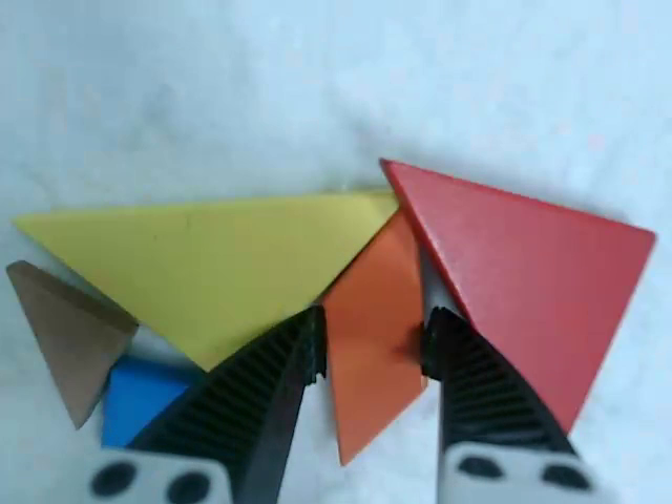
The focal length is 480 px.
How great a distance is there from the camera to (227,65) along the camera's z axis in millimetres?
114

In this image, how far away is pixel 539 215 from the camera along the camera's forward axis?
0.113 metres

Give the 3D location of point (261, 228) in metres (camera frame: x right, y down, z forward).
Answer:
(-0.017, -0.004, 0.118)

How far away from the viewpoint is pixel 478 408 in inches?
3.53

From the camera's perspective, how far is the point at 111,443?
13.1 centimetres

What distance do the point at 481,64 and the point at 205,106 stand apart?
0.218 ft

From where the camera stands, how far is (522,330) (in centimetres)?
11.9

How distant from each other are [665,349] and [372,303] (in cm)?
8.4

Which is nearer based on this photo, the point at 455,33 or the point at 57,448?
the point at 455,33

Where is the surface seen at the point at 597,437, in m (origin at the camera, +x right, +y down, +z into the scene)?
(0.078, 0.056, 0.139)

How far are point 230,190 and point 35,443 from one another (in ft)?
0.338

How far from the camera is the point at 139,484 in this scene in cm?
7.2

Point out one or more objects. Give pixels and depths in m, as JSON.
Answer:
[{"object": "red triangle", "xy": [525, 273], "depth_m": 0.116}, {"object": "brown triangle", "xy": [68, 331], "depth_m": 0.124}, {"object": "yellow triangle", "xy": [211, 264], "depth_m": 0.121}]

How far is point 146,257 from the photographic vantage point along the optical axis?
0.397ft

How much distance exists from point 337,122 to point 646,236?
79 millimetres

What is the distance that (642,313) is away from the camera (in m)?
0.129
